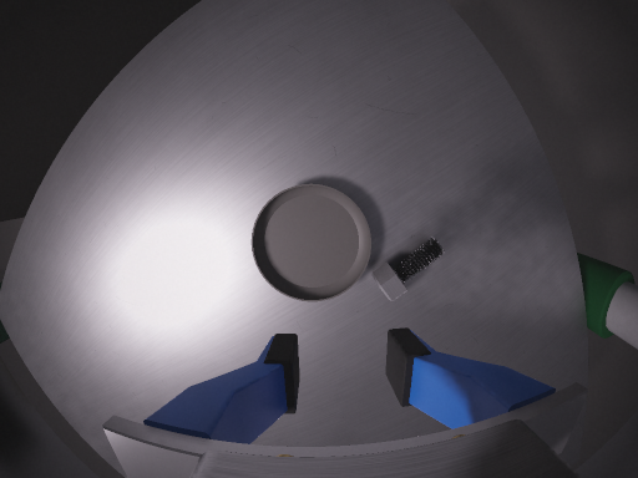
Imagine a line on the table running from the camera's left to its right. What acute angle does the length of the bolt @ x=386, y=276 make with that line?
~38°
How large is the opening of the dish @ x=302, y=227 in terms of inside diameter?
~3 inches
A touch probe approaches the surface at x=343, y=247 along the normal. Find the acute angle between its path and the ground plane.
~90°
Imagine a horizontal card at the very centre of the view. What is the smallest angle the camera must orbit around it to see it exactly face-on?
~11°
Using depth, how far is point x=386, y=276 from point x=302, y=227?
~3 inches
